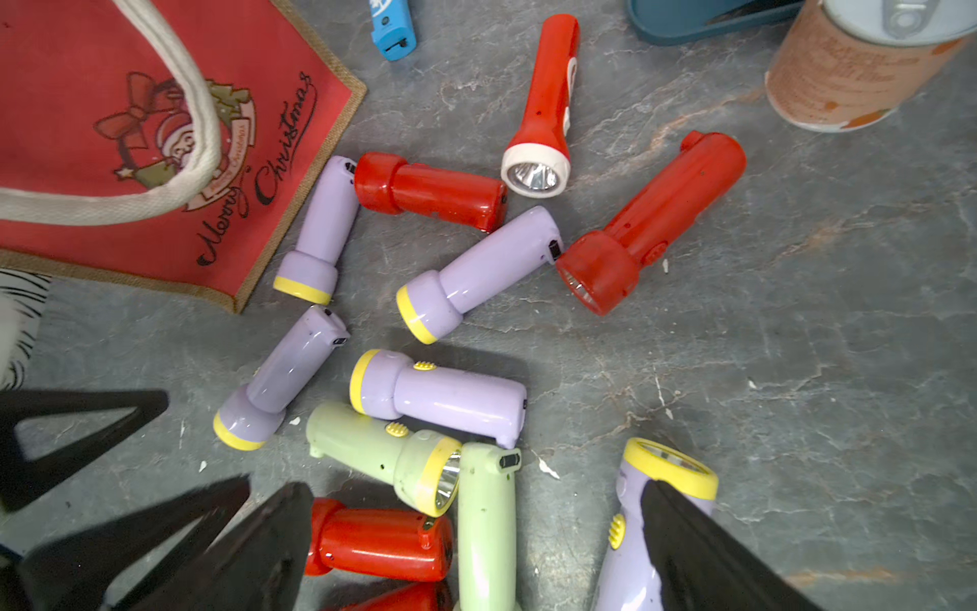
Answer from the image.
Operator: Splitting the photo down the middle, which half would be safe to throw away if the white lid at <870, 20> is needed, right or left?
Robot: Left.
Operator: Would moving the red flashlight at <395, 544> leftward in the camera view bring it horizontally closer to the white lid?
Robot: No.
Operator: Which of the red flashlight at <395, 544> or the white lid sits with a smaller gap to the image's lower border?
Robot: The red flashlight.
Operator: Looking through the wrist camera, on which side of the gripper would you not find the red flashlight at <395, 544>: left or right?
Robot: Right.
